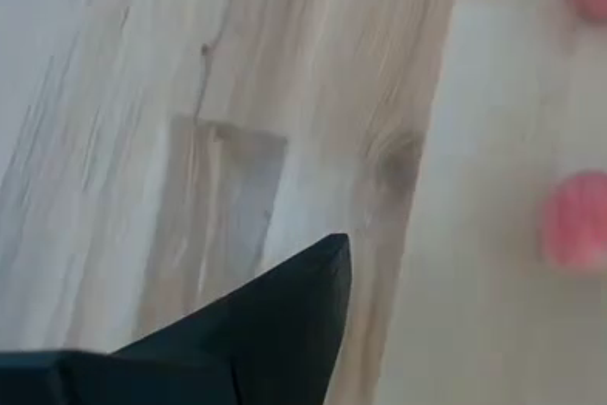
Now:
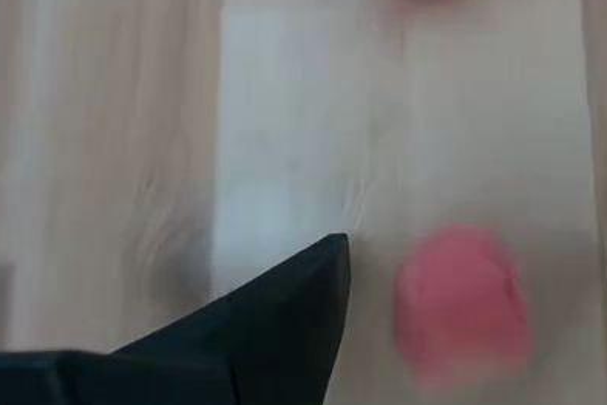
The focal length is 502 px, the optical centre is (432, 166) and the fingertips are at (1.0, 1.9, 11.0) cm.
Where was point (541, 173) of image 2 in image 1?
out of view
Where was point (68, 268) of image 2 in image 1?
[323, 148]
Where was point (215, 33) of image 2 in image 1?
[447, 15]
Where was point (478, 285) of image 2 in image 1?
out of view
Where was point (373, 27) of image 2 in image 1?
[557, 31]
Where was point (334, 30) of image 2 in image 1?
[530, 28]
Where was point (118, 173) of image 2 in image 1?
[366, 93]
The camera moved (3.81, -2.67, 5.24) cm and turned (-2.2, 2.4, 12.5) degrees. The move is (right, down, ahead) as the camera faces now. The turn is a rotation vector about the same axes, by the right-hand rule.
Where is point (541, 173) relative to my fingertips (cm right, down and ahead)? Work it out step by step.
Match in image 1: out of view, so can't triangulate
Depth ~ 11.7 cm
Right of the camera = (x - centre x) * depth / focal length = (541 - 432) * 11.7 / 502 = 2.5 cm
Down from the camera = (y - centre y) * depth / focal length = (173 - 166) * 11.7 / 502 = 0.2 cm
From the fingertips = (right, down, depth) - fingertips = (2.5, 0.2, 11.7) - (1.0, 1.9, 11.0) = (1.5, -1.7, 0.7) cm
Between the fingers? maybe
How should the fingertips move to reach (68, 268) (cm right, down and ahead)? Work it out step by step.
Match in image 1: (323, 148)
Lens distortion: small
Without the rotation = (323, 148) rotated by (2.2, -2.4, -12.5) degrees = (297, 155)
Shift in x = 297 - 68 = 229 px
Pixels from centre = 297 - 432 = -135 px
Depth = (focal length * move right - pixels from centre * move ahead) / shift = (502 * 3.81 - (-135) * 5.24) / 229 = (1912.62 - (-707.4)) / 229 = 2620.02 / 229 = 11.4 cm
Right of the camera = (x - centre x) * depth / focal length = (68 - 432) * 11.4 / 502 = -8.3 cm
Down from the camera = (y - centre y) * depth / focal length = (268 - 166) * 11.4 / 502 = 2.3 cm
From the fingertips = (right, down, depth) - fingertips = (-8.3, 2.3, 11.4) - (1.0, 1.9, 11.0) = (-9.3, 0.4, 0.4) cm
Between the fingers? no
